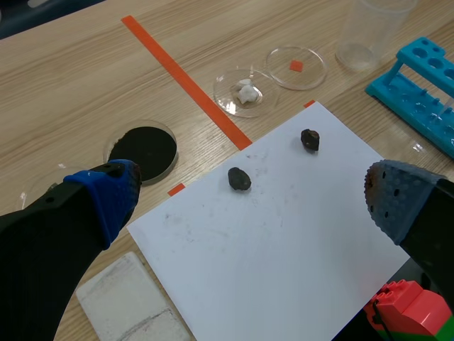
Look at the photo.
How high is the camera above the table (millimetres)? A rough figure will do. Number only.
295

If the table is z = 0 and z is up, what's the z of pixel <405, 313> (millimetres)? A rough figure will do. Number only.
50

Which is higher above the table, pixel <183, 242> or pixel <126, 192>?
pixel <126, 192>

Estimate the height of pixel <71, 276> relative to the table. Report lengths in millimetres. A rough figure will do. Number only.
211

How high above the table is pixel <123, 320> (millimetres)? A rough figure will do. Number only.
15

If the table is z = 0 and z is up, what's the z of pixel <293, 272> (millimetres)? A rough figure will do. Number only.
0

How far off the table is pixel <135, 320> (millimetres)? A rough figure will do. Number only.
15

